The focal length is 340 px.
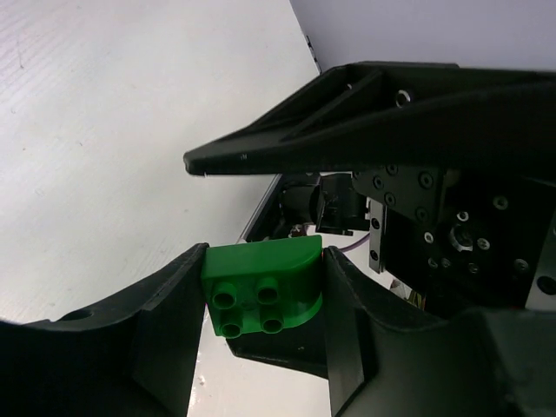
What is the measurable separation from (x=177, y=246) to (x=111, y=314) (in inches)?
12.50

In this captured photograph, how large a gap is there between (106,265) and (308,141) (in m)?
0.280

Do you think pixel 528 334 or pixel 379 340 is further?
pixel 379 340

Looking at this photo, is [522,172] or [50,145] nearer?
[522,172]

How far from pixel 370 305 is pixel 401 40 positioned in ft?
1.933

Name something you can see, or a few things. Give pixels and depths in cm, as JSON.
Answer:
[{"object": "green lego brick", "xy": [261, 296], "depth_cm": 12.3}]

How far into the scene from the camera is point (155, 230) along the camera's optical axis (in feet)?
1.175

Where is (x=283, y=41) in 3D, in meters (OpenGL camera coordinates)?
(0.014, 0.264, -0.516)

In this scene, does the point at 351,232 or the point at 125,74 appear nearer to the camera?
the point at 125,74

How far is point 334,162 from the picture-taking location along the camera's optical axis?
0.105 meters

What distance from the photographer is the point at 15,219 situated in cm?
25.8

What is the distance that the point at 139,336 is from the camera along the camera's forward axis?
0.075 metres

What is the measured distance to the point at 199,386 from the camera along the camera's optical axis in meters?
0.416

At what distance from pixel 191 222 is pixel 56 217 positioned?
143mm

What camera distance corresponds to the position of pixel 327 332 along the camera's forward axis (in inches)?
4.95

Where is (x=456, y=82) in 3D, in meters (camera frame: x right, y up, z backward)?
(0.056, 0.040, -0.103)

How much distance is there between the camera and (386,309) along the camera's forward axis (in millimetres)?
79

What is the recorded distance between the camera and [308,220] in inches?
19.27
